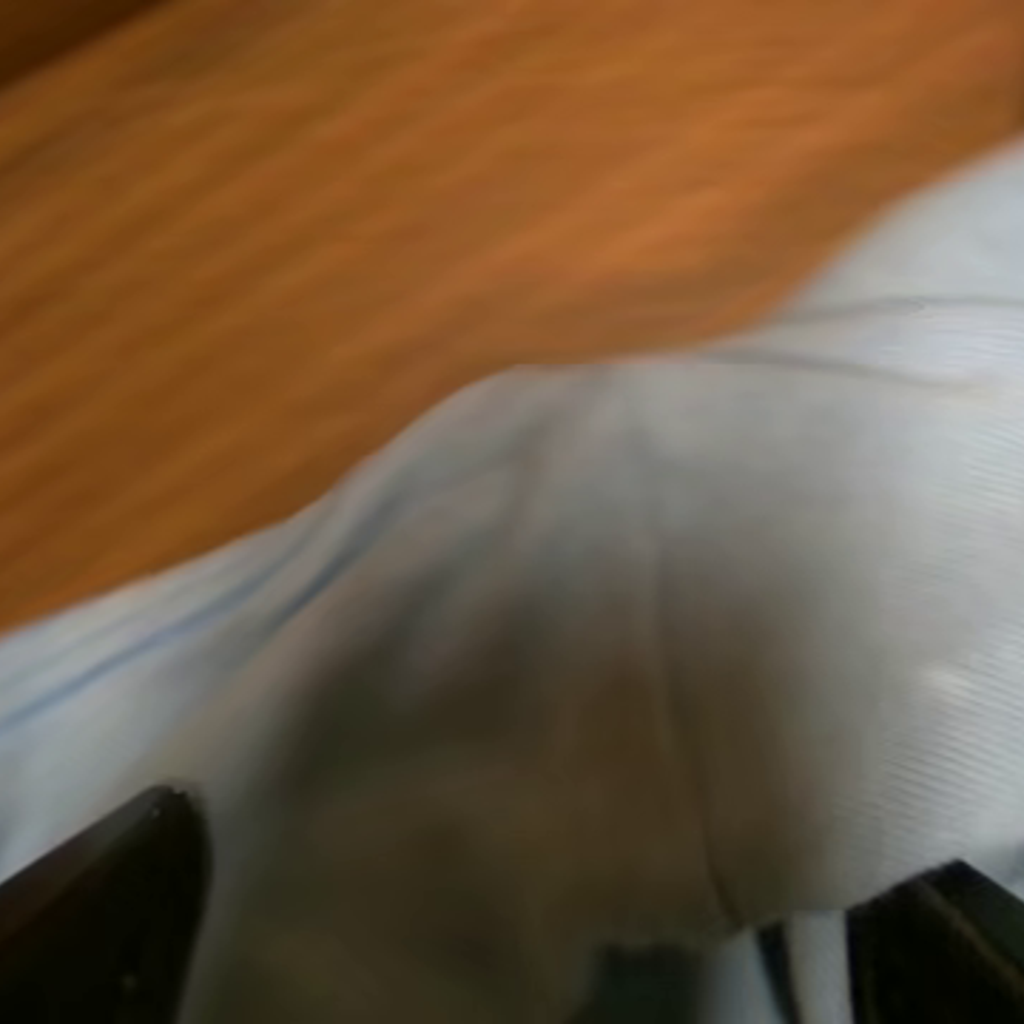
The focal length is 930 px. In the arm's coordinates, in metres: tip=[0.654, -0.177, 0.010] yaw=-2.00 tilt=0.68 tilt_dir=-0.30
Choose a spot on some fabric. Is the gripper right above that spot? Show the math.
Fabric: pixel (820, 607)
Going straight down, the gripper lands at: (522, 825)
Gap right in the picture ≈ 0.035 m
Gap up in the picture ≈ 0.026 m
Picture right, in the arm's axes = (cos(yaw), sin(yaw)) = (cos(-2.00), sin(-2.00)) = (-0.416, -0.909)
Picture up, in the arm's axes = (-sin(yaw), cos(yaw)) = (0.909, -0.416)
Move = gap right · picture right + gap up · picture up = 0.035 · (-0.416, -0.909) + 0.026 · (0.909, -0.416) = (0.009, -0.043) m
Target = tip + move = (0.654, -0.177) + (0.009, -0.043) = (0.663, -0.220) m
Distance to move = √(0.009² + (-0.043)²) = 0.044 m
Lined up (within 0.02 m)? 0.044 ≥ 0.02, so no
